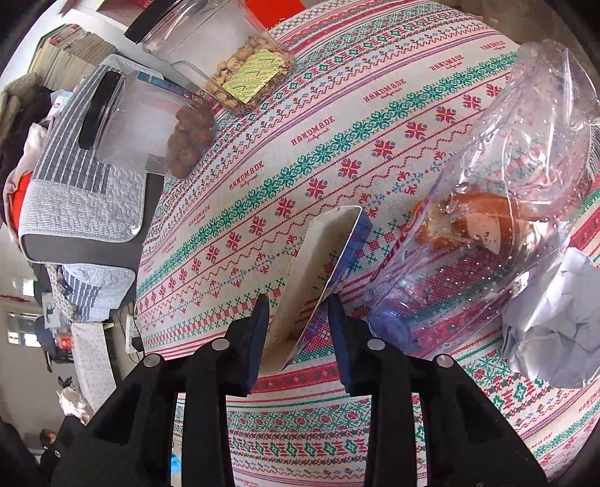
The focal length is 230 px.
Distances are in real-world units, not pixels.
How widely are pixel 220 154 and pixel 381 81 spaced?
0.572 ft

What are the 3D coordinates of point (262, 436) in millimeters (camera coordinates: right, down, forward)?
(-34, 173, 153)

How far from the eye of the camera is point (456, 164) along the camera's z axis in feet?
0.366

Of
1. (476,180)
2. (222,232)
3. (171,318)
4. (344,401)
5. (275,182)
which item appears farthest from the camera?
(171,318)

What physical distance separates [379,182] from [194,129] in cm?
20.6

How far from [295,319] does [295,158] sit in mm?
123

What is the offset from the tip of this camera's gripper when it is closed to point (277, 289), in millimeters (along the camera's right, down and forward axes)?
(-18, -3, 41)

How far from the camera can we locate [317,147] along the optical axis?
0.170 meters

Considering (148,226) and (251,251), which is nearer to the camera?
(251,251)

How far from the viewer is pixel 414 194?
130 mm

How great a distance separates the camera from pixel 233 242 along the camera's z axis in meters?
0.199

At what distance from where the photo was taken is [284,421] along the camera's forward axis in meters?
0.148

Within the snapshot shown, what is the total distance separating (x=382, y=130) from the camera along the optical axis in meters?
0.146

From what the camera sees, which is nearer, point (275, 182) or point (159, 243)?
point (275, 182)

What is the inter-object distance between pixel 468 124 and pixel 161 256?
1.157 ft

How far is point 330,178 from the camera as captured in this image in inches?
6.35

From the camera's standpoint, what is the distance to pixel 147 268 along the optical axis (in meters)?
0.290

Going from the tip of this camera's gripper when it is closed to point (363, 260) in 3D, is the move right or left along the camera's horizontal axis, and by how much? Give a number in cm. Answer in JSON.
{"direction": "right", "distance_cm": 3.9}

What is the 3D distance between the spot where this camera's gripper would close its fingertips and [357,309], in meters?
0.037

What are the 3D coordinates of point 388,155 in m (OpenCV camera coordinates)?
(0.060, -0.061, 0.142)

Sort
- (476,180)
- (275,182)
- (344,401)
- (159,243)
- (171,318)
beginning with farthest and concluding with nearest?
(159,243), (171,318), (275,182), (344,401), (476,180)

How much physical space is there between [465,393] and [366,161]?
0.147 meters

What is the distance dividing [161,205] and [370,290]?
34.9 centimetres

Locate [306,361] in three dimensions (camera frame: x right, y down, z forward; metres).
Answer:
(0.004, 0.083, 0.150)

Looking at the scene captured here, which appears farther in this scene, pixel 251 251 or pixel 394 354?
pixel 251 251

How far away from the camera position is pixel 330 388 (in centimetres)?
13.7

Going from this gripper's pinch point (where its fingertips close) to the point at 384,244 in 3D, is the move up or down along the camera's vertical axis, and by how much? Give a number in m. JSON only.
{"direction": "up", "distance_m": 0.036}
